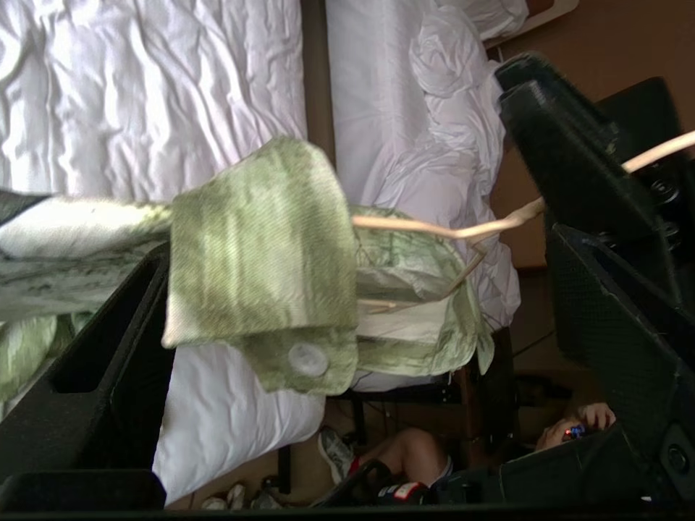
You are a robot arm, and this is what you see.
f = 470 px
In the real scene, the surface at (171, 82) and the surface at (373, 183) are separated by ninety-four centimetres, point to point.
The surface at (369, 49) is more remote from the camera than the surface at (171, 82) by ninety-one centimetres.
The surface at (373, 183) lies at roughly one hundred sixty centimetres from the camera.
Along the camera's viewing axis, the surface at (447, 82) is one hundred seventy-eight centimetres out.
The actual distance between the surface at (318, 23) and the surface at (369, 49) is close to twenty-eight centimetres.
The surface at (442, 134) appears at a camera distance of one hundred seventy-four centimetres.
The estimated depth of the surface at (436, 202) from the camera is one hundred fifty-four centimetres.
Relative to the camera, the surface at (318, 23) sits at a depth of one hundred seventy-seven centimetres.
